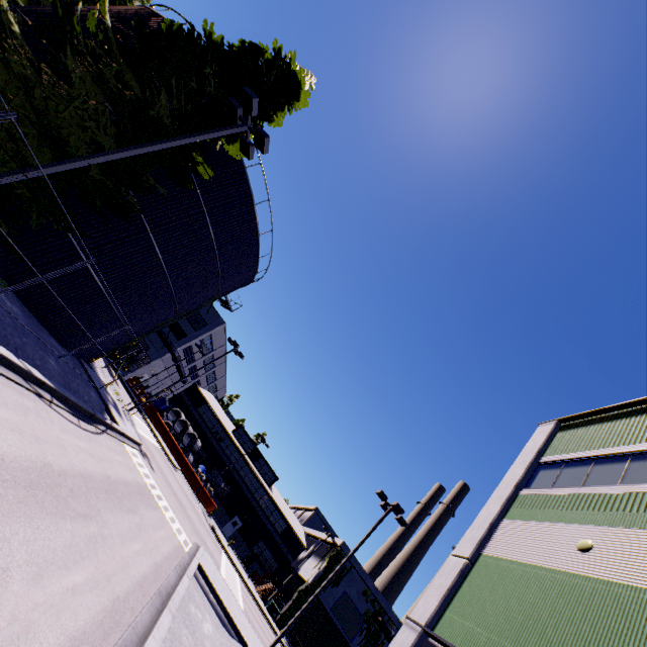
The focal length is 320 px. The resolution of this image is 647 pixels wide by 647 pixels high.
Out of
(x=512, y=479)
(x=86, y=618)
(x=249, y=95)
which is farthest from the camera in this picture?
(x=512, y=479)

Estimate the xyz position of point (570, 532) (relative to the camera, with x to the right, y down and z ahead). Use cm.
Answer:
(688, 581, 900)

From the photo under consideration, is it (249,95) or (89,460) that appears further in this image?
(249,95)

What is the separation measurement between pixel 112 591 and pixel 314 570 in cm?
4223

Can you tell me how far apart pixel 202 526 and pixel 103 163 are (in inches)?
1166

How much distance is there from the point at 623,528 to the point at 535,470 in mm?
4932

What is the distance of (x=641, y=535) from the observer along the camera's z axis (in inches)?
297

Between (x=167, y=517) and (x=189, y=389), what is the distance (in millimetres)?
38325

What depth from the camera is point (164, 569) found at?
11070 mm

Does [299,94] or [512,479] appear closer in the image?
[512,479]

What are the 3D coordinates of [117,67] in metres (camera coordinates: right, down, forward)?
(-7.05, -8.79, 11.09)

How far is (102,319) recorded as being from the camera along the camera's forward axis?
1733 cm

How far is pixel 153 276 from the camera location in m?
17.7

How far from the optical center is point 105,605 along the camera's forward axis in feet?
20.7

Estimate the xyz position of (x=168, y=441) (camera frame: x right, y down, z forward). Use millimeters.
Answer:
(-19472, 14779, 40594)

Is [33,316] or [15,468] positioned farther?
[33,316]

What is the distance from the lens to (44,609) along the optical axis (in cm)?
472

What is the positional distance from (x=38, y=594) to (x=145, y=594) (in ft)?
15.3

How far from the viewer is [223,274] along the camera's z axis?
2139 cm

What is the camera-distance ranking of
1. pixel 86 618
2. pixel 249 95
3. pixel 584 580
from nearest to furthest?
pixel 86 618
pixel 584 580
pixel 249 95

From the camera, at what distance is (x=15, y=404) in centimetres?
786

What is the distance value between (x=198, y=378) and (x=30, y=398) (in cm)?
5420

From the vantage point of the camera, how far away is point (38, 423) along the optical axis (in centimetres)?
852
